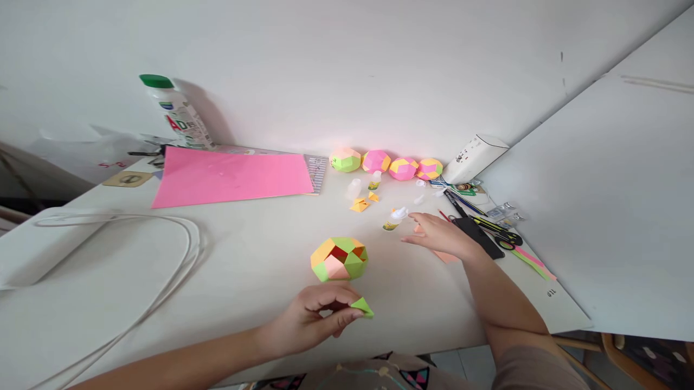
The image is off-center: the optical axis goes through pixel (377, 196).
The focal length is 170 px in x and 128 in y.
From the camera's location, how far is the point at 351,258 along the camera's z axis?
0.27m

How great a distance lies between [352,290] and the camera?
0.697ft

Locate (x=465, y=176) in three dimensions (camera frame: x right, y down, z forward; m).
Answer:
(0.302, -0.092, 0.595)

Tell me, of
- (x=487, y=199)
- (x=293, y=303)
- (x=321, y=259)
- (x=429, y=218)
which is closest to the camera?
(x=293, y=303)

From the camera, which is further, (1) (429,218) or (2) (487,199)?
(2) (487,199)

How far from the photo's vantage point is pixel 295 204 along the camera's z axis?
1.341ft

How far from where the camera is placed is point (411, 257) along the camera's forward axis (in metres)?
0.38

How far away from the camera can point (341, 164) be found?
0.49 m

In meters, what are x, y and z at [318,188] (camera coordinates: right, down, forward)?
(-0.158, -0.032, 0.465)

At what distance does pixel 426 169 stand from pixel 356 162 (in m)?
0.22

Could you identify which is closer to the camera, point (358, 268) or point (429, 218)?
point (358, 268)

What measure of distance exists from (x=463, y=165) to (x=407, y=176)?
195 millimetres

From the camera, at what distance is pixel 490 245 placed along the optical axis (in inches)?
17.69

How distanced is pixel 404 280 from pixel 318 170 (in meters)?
0.43

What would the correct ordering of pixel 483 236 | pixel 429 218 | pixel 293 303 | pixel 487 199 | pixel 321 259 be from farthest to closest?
1. pixel 487 199
2. pixel 483 236
3. pixel 429 218
4. pixel 321 259
5. pixel 293 303

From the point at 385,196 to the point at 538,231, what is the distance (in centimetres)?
46.4

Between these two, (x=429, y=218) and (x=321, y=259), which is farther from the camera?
(x=429, y=218)

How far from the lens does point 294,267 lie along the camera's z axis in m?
0.31

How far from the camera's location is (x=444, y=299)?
339 mm

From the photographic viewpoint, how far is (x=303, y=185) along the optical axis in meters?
0.45

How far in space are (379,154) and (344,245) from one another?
14.30 inches

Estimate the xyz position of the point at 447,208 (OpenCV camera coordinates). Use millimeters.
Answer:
(213, 47, 524)

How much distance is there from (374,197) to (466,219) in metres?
0.28
